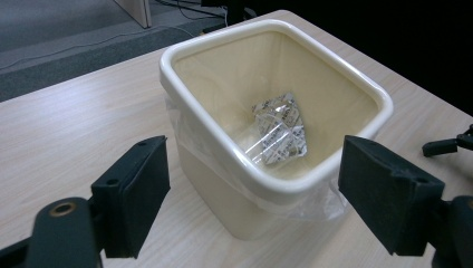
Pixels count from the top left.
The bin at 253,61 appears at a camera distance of 27.7 cm.
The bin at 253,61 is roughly 20.3 cm across.
